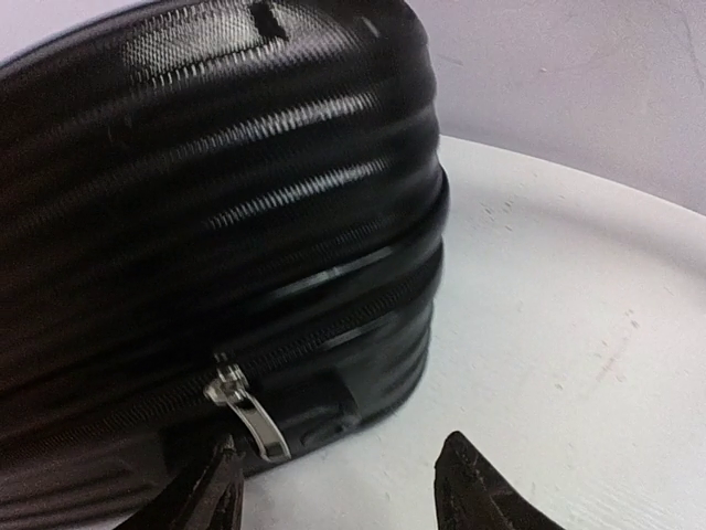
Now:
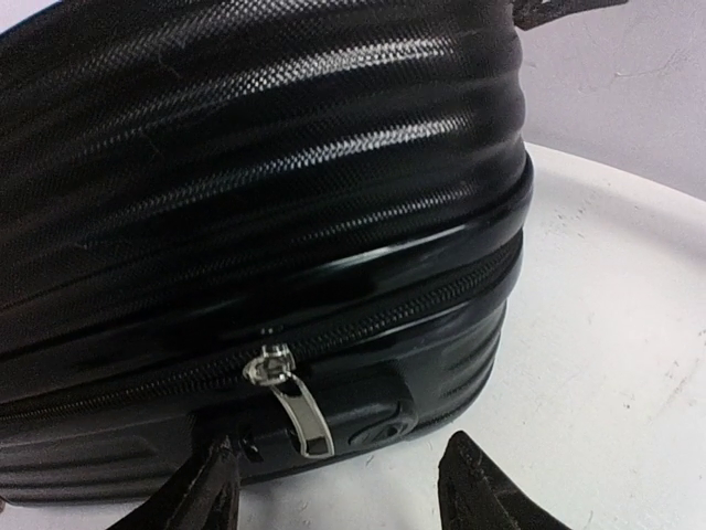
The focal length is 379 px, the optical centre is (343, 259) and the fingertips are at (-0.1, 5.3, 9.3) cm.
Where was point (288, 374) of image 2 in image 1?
[241, 390]
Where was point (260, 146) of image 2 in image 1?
[206, 206]
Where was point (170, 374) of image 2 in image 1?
[141, 401]
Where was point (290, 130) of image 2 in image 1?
[233, 187]
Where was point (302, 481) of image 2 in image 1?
[265, 483]
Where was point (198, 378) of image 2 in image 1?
[165, 402]
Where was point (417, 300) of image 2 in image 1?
[349, 317]
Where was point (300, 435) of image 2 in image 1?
[258, 442]
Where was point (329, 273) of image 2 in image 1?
[272, 301]
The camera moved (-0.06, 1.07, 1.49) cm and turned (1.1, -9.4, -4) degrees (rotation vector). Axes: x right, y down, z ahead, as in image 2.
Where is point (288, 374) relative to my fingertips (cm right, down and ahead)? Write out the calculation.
Match in image 1: (241, 390)
Lens distortion: too large to triangulate
Depth by eye ≈ 10.3 cm
Right of the camera = (x - centre x) * depth / focal length = (288 - 343) * 10.3 / 379 = -1.5 cm
Down from the camera = (y - centre y) * depth / focal length = (374 - 259) * 10.3 / 379 = 3.1 cm
Offset = (right, down, depth) - fingertips = (-1.5, 3.1, 10.3) - (-0.1, 5.3, 9.3) = (-1.4, -2.2, 1.0) cm
Is that point where the fingertips would close? no
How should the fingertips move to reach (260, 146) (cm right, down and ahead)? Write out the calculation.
Match in image 1: (206, 206)
Lens distortion: small
Without the rotation = (206, 206) rotated by (-1.1, 9.4, 4) degrees = (277, 209)
Disparity in y = 209 - 146 = 63 px
Pixels from centre = 209 - 259 = -50 px
Depth = (focal length * move down - pixels from centre * move ahead) / disparity = (379 * 1.07 - (-50) * 1.49) / 63 = (405.53 - (-74.5)) / 63 = 480.03 / 63 = 7.6 cm
Right of the camera ≈ -1.8 cm
Down from the camera ≈ -2.4 cm
Offset = (right, down, depth) - fingertips = (-1.8, -2.4, 7.6) - (-0.1, 5.3, 9.3) = (-1.7, -7.7, -1.7) cm
Is that point where the fingertips would close? no
